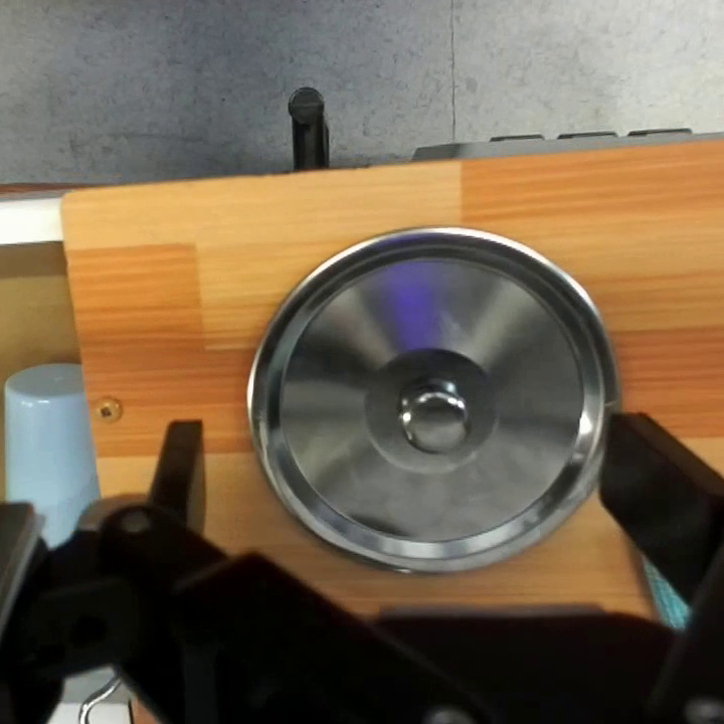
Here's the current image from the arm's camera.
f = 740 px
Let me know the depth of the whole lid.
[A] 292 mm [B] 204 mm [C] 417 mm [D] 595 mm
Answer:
B
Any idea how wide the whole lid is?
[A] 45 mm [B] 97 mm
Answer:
B
